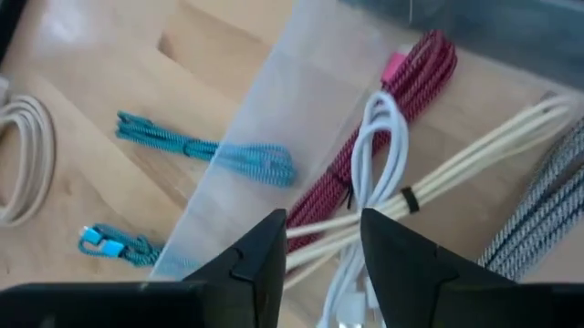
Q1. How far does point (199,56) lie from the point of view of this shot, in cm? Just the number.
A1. 23.0

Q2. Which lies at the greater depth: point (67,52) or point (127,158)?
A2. point (67,52)

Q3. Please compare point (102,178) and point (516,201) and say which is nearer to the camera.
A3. point (516,201)

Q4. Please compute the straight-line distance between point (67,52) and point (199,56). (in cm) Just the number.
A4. 19.0

